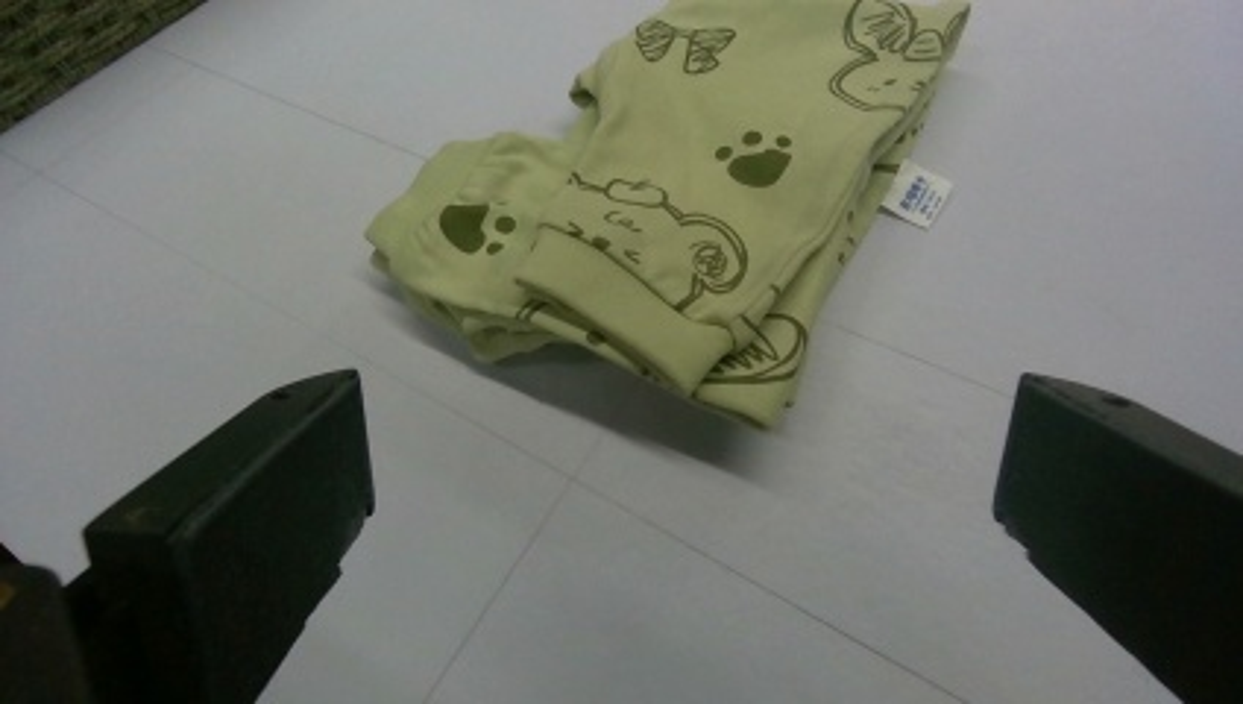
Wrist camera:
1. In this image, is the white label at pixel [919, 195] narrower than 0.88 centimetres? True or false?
False.
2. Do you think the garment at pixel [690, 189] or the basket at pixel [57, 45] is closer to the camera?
The garment.
